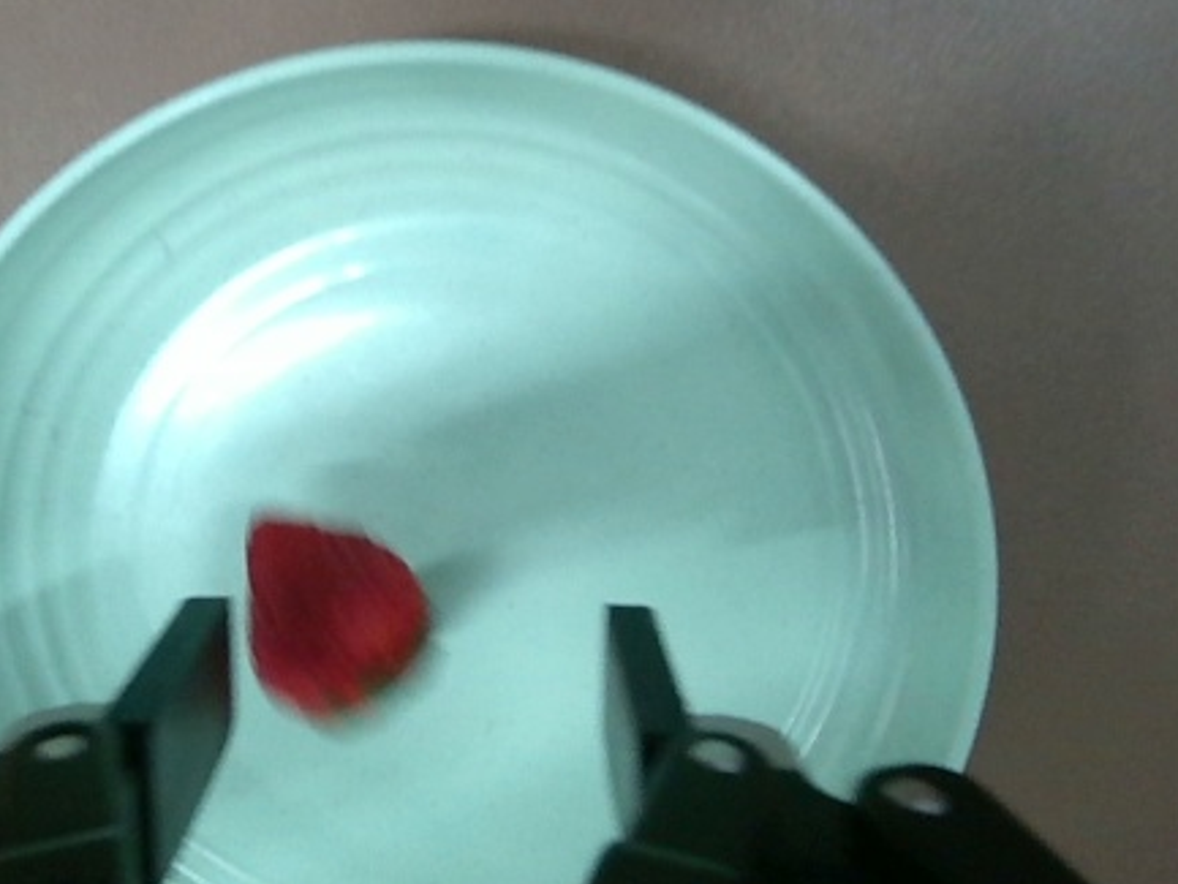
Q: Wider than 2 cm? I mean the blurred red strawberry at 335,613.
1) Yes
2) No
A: 1)
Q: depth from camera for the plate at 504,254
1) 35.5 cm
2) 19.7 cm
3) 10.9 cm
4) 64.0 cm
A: 2)
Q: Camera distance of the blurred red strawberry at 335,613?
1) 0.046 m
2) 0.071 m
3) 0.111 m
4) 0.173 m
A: 4)
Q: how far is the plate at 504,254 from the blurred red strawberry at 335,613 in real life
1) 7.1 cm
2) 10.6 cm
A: 1)
